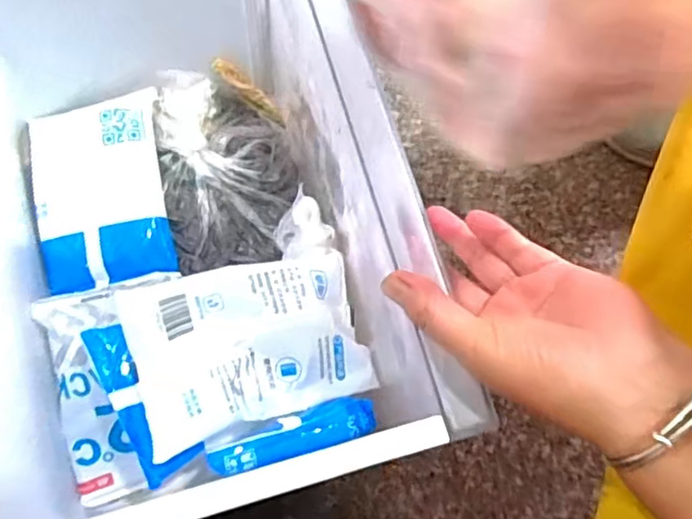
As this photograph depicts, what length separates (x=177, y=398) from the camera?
37.2cm

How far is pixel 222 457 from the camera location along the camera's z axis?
0.349 m

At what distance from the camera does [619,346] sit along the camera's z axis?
0.867ft

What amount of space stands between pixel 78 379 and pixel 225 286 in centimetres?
11.8

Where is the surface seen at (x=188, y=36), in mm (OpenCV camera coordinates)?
(-114, -161, 470)

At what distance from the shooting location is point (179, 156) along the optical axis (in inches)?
19.92

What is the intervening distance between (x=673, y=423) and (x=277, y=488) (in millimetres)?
166

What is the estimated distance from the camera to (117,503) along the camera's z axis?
43.8 cm

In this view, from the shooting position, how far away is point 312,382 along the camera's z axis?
40.1 centimetres

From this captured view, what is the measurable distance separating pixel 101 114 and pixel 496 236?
1.006ft

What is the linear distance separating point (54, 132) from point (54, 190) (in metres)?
0.045

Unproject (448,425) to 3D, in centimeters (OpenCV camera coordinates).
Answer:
(4.6, 7.4, 29.1)

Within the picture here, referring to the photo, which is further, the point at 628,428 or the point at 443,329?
the point at 443,329

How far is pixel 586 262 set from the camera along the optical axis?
2.032ft

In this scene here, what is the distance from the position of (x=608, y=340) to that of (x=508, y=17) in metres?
0.137

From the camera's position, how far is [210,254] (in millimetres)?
499

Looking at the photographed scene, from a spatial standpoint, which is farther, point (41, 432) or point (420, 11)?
point (41, 432)

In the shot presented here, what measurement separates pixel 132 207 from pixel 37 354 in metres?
0.121

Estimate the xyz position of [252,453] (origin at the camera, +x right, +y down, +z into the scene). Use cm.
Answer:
(-5.1, 10.5, 35.3)

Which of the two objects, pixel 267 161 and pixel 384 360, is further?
pixel 267 161

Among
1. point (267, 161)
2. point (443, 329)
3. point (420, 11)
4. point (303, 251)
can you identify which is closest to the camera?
point (420, 11)

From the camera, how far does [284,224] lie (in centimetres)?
45.4

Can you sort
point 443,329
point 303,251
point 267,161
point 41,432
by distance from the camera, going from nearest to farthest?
1. point 443,329
2. point 41,432
3. point 303,251
4. point 267,161
